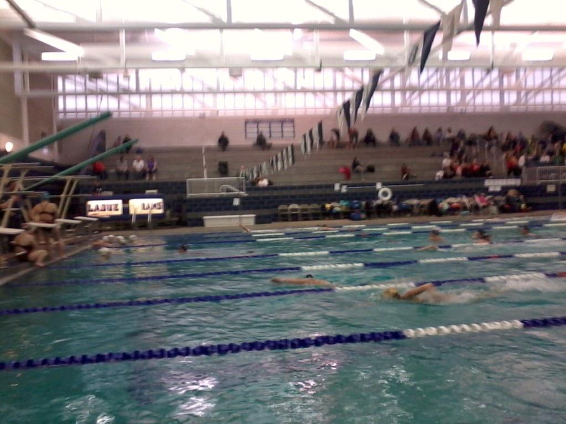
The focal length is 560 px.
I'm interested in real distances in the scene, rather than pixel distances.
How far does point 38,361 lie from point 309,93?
67.8 feet

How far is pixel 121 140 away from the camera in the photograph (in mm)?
23266

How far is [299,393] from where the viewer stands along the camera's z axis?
2670 mm

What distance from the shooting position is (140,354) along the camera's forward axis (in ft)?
11.0

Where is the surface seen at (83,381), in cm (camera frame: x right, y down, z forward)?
(-105, 90, 293)

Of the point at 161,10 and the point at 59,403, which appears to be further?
the point at 161,10

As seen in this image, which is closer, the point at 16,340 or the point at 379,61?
the point at 16,340

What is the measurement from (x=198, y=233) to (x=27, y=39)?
7624 millimetres

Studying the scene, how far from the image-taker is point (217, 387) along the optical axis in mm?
2785

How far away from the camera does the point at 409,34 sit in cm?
1162

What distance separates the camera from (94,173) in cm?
1814

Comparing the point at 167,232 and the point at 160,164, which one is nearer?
the point at 167,232

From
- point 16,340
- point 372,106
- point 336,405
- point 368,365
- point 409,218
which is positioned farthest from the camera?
point 372,106

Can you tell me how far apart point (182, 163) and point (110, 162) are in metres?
2.69

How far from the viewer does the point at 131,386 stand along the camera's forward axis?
9.32 feet

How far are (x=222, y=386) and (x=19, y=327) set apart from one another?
2.20 m

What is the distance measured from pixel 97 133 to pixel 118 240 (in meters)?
14.2

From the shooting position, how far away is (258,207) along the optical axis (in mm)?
15688

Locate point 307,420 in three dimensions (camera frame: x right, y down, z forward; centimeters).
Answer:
(10, 88, 236)

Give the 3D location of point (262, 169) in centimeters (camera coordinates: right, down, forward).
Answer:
(-69, -140, 1848)

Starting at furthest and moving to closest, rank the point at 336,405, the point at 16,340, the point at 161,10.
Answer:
the point at 161,10
the point at 16,340
the point at 336,405

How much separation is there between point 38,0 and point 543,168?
47.4 ft

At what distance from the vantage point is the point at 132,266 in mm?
7582
